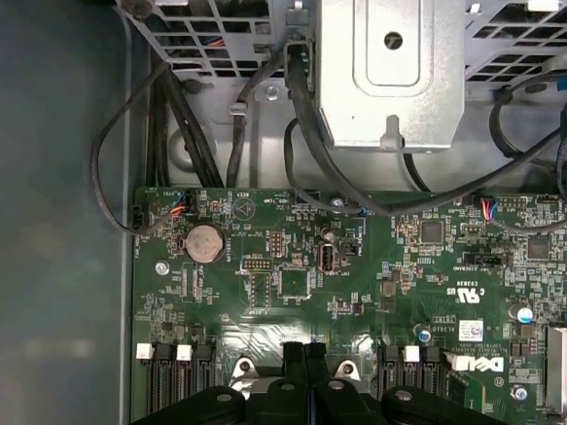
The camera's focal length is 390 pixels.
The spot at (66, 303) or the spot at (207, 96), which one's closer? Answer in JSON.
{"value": "spot at (66, 303)"}

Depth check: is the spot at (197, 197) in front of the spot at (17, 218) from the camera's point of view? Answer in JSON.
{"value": false}

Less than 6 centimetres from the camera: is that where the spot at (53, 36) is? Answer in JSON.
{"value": false}

